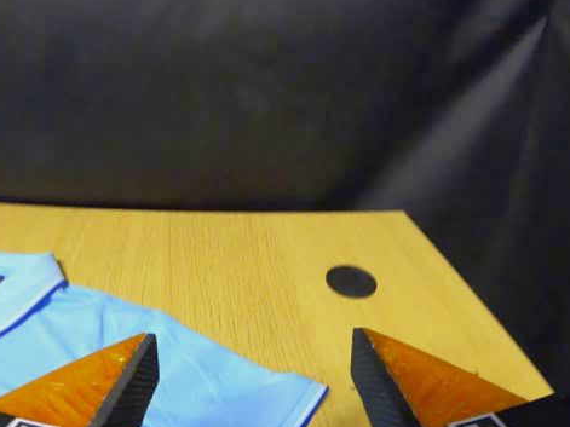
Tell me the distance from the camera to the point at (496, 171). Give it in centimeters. Roughly 59.1cm from the viewpoint.
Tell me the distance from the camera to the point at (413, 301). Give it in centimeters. Roughly 35.9cm from the viewpoint.
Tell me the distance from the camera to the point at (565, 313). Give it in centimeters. Roughly 57.4cm from the viewpoint.
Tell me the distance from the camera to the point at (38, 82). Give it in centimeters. Roughly 30.8cm from the viewpoint.
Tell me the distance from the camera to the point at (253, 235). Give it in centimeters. Roughly 42.2cm from the viewpoint.
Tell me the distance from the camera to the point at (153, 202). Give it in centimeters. Roughly 43.5cm from the viewpoint.
